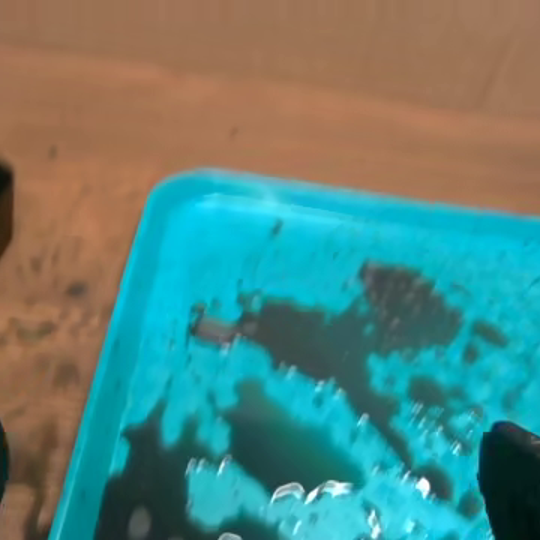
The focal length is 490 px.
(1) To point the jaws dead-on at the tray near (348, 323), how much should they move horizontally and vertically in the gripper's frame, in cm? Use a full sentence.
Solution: To line the gripper up with the tray near (348, 323) in its own frame, it should move 6.1 cm to the right and 7.9 cm down.
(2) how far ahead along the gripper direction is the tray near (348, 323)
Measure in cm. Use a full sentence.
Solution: The approach depth from the fingertips to the tray near (348, 323) is about 17.0 cm.
